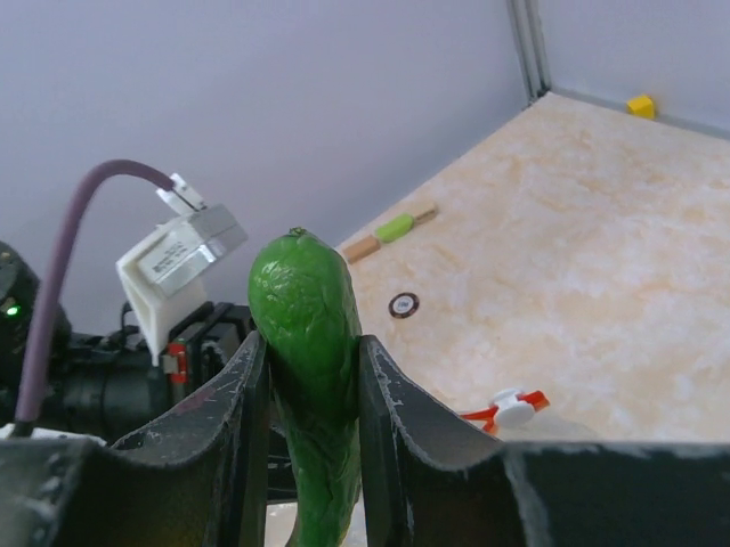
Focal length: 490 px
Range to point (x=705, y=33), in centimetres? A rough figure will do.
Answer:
Point (x=705, y=33) sits about 58 cm away.
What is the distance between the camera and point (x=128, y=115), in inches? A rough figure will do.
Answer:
Maybe 24 in.
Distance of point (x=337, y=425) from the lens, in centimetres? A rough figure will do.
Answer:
It's 14 cm away.
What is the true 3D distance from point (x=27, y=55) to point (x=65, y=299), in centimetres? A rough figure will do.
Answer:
~32 cm
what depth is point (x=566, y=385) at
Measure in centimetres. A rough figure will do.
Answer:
Somewhere near 48 cm.
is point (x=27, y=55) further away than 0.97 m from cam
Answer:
No.
